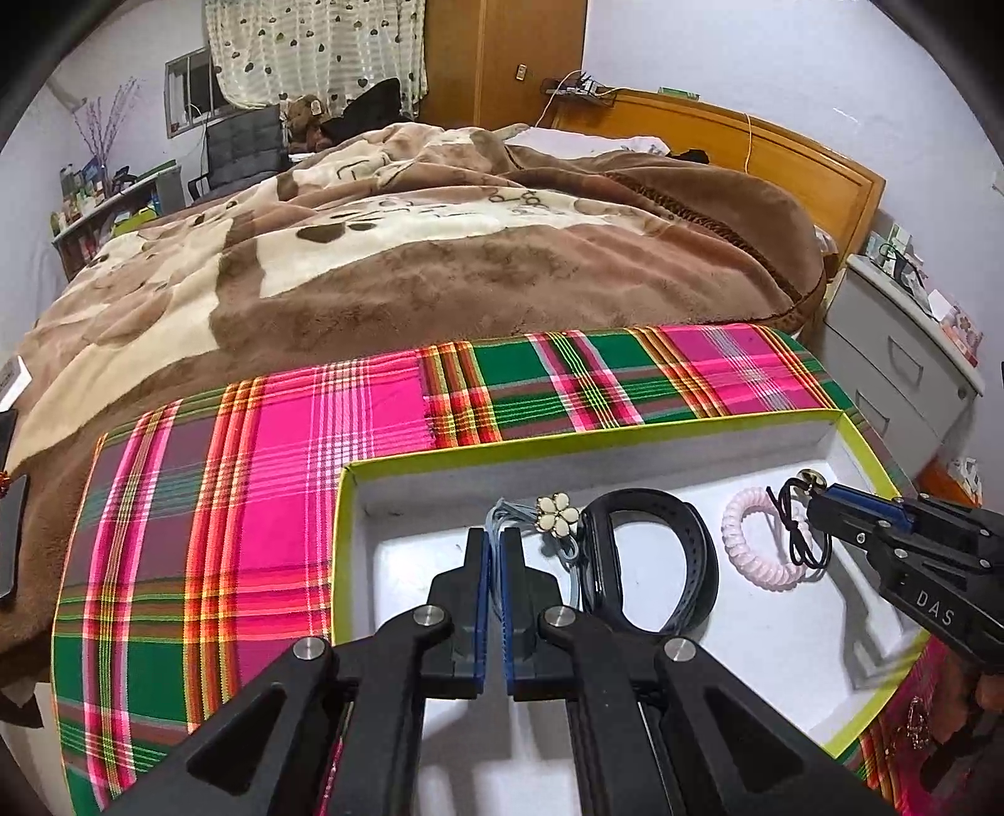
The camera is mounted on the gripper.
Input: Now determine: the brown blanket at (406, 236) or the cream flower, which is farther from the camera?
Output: the brown blanket
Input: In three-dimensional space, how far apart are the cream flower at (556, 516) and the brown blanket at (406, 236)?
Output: roughly 0.48 m
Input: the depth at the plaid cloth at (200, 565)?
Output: roughly 0.13 m
